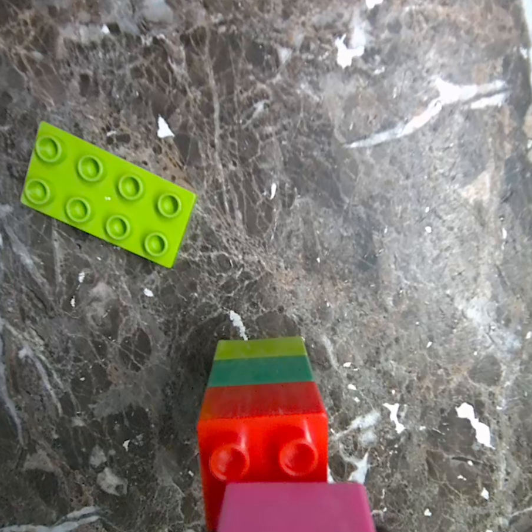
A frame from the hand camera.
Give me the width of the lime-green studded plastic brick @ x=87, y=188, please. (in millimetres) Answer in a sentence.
My estimate is 31mm.
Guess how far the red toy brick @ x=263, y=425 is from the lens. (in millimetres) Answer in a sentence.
The depth is 95mm.
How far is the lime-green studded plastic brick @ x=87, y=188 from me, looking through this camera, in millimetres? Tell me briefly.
160mm, roughly.
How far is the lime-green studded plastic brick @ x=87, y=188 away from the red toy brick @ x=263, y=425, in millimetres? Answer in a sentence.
They're about 124mm apart.
